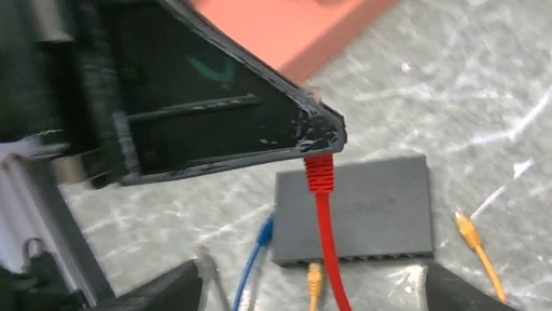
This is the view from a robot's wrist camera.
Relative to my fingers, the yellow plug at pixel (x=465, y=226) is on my right.
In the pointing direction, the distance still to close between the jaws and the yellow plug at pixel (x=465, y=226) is 0.169 m.
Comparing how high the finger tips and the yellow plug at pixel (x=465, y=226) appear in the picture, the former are lower.
